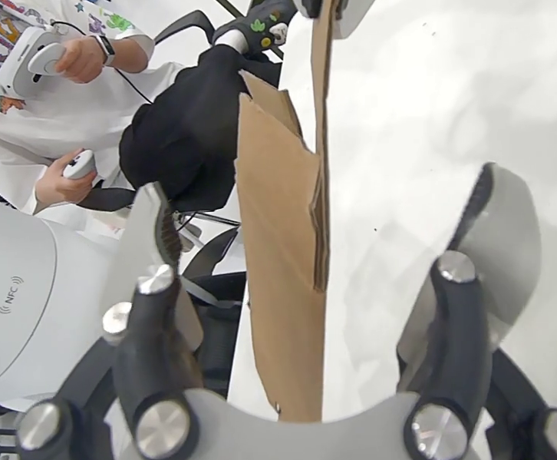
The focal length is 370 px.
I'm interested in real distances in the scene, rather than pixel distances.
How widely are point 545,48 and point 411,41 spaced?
0.476ft

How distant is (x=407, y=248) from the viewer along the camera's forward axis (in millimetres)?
308

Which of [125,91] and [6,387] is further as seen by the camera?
[125,91]

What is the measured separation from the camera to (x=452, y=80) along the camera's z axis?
0.312 metres

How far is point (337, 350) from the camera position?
1.099 feet

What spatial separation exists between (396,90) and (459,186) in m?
0.139

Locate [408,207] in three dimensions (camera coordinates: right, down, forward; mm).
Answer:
(114, -20, 317)

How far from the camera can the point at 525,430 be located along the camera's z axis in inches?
2.60

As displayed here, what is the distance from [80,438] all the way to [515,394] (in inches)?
3.28

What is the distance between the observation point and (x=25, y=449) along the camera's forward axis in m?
0.073

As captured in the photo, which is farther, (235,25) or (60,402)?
(235,25)

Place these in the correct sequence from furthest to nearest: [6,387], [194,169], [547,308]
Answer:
1. [194,169]
2. [6,387]
3. [547,308]

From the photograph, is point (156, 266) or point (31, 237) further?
point (31, 237)

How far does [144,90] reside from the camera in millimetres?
840

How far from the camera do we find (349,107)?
408 millimetres

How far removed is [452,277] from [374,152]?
0.306 metres

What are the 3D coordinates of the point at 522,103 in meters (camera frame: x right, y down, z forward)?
(0.194, -0.099, 0.258)

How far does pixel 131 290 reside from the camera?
8.7 cm

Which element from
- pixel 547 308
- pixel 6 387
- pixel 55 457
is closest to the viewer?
pixel 55 457

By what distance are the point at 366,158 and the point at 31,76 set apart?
0.756 meters

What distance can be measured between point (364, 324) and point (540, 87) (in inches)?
9.53

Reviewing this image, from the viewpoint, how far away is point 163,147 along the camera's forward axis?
612mm

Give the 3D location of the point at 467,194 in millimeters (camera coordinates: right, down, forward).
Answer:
(150, -28, 277)
